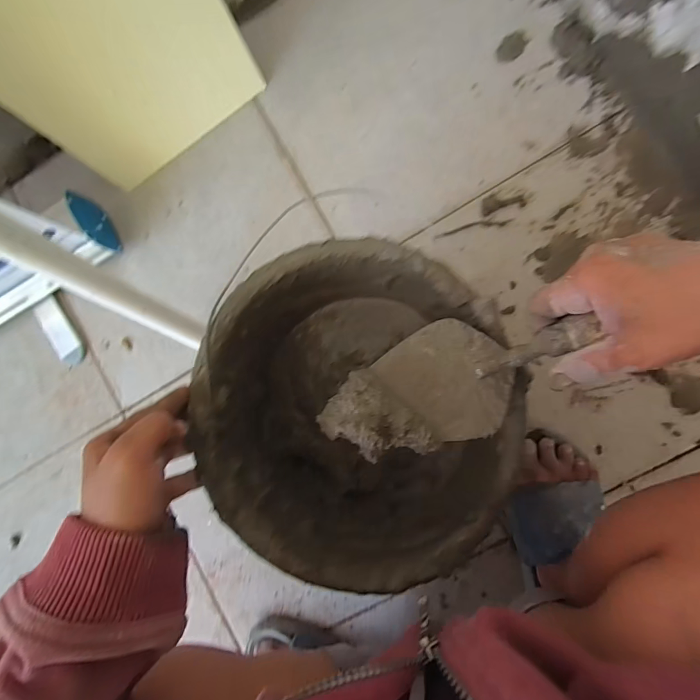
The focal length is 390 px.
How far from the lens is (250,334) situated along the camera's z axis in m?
0.35

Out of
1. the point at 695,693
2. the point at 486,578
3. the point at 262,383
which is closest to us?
the point at 695,693

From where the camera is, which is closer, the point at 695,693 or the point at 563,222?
the point at 695,693

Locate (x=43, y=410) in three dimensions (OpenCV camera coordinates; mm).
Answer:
(-476, 94, 599)

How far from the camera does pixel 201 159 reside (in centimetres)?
55.5

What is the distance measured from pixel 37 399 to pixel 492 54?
82.3 cm

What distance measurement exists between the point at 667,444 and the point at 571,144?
39.2cm

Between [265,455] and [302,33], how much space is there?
1.869ft

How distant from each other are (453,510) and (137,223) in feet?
1.86

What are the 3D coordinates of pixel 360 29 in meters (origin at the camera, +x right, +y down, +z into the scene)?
(0.014, -0.433, 0.521)

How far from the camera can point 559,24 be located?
0.49 meters

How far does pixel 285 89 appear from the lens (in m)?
0.55

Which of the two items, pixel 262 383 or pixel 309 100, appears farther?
pixel 309 100

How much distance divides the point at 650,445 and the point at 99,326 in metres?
0.76

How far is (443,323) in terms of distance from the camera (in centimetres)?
30.2

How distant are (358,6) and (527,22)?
0.730 feet

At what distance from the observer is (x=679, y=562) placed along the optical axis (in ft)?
0.54

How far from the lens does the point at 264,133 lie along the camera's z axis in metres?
0.55

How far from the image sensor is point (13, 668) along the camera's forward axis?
184 millimetres

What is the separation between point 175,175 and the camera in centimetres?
56.0

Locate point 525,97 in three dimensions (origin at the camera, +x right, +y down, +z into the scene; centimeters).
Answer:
(22.8, -32.8, 50.2)

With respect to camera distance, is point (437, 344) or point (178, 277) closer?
point (437, 344)

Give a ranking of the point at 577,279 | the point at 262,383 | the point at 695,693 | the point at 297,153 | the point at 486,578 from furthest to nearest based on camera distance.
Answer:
the point at 297,153, the point at 486,578, the point at 262,383, the point at 577,279, the point at 695,693
